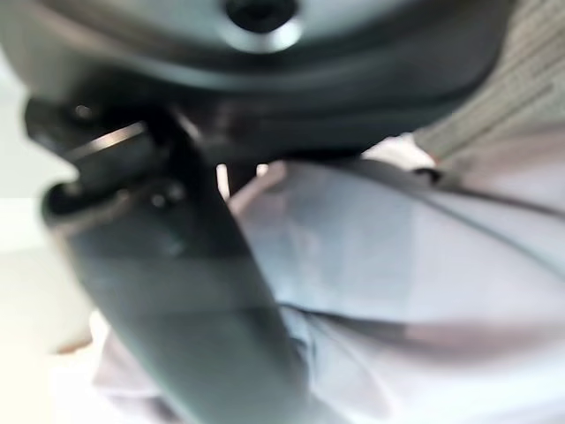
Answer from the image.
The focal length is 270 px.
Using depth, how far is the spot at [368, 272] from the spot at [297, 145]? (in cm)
approx 5.0 centimetres
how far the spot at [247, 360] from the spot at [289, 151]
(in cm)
Looks like 7.0 centimetres.
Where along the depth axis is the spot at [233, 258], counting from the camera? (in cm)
The depth is 8.1 centimetres.
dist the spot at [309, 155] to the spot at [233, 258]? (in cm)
Just about 4.4 centimetres.
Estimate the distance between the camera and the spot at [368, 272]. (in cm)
I'd say 9.1 centimetres.
